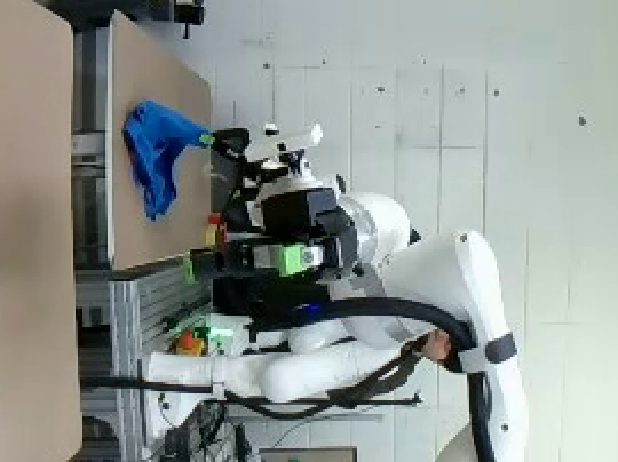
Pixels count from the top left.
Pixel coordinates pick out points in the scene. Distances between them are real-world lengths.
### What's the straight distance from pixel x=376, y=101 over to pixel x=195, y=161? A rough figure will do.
Close to 103cm.

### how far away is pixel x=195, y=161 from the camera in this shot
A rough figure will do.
Its depth is about 252cm.

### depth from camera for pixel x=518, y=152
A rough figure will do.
Close to 329cm.

